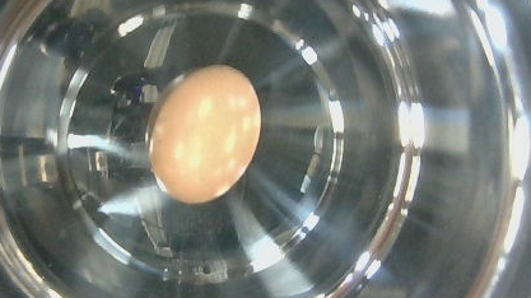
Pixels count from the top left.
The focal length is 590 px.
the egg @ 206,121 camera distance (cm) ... 24.4
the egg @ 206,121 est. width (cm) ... 4.8
